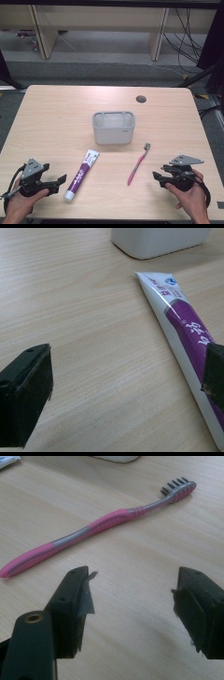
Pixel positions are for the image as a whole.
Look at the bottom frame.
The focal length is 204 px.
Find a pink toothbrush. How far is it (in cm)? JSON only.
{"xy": [99, 528], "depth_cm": 17.6}
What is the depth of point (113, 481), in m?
0.210
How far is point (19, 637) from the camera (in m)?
0.058
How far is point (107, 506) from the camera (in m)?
0.195
